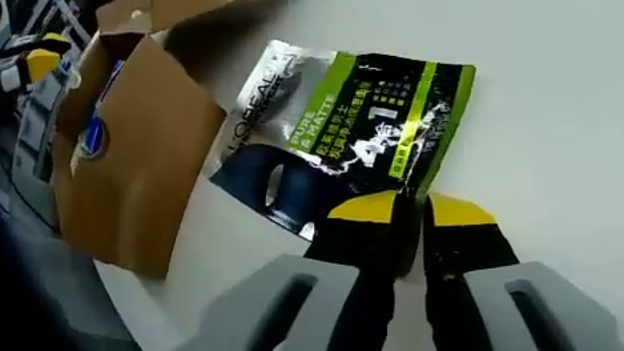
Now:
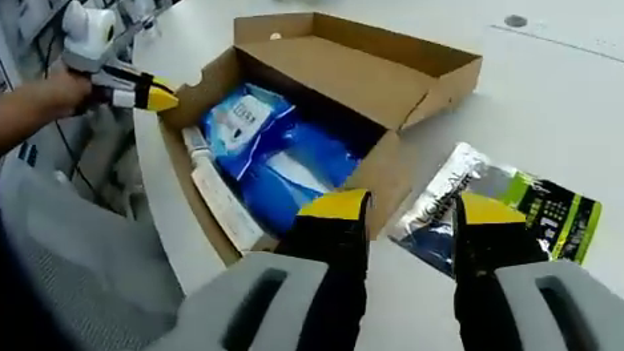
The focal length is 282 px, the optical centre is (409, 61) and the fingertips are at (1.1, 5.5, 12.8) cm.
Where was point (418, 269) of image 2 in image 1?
[231, 207]
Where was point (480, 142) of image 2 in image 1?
[300, 36]
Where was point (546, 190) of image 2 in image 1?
[374, 68]
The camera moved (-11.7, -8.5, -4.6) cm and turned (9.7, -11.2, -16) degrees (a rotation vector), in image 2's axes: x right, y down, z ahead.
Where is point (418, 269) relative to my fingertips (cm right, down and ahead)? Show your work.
Match in image 1: (231, 207)
Lens distortion: too large to triangulate
Depth by eye ≈ 18.2 cm
Right of the camera ≈ 0.7 cm
Down from the camera ≈ 16.8 cm
Offset = (right, down, depth) - fingertips = (0.7, 16.8, 18.2) - (1.1, 5.5, 12.8) = (-0.4, 11.3, 5.4) cm
Is that point where the fingertips would close? no
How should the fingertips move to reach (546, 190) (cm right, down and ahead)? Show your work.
Match in image 1: (374, 68)
Lens distortion: too large to triangulate
Depth by eye ≈ 21.9 cm
Right of the camera ≈ 12.6 cm
Down from the camera ≈ 12.0 cm
Offset = (right, down, depth) - fingertips = (12.6, 12.0, 21.9) - (1.1, 5.5, 12.8) = (11.5, 6.5, 9.1) cm
Is that point where the fingertips would close? no
